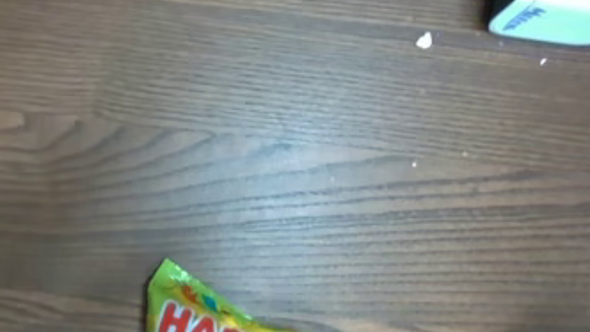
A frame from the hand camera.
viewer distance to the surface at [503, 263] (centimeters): 44.5
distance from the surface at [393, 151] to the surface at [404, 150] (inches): 0.3
